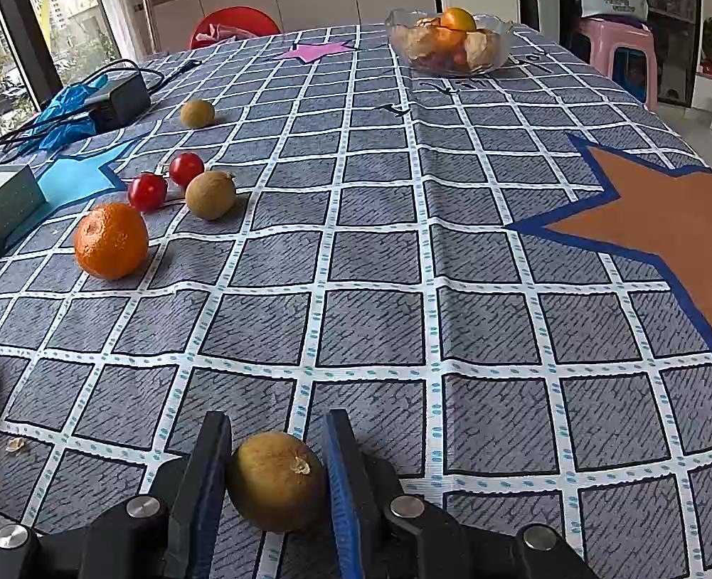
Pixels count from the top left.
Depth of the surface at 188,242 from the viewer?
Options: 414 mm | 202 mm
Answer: 202 mm
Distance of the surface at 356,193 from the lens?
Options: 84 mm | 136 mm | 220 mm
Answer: 220 mm
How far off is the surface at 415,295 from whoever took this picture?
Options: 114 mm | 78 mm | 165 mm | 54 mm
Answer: 165 mm
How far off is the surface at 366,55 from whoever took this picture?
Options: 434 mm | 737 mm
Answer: 434 mm
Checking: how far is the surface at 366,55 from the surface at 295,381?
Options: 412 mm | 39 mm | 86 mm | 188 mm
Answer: 412 mm
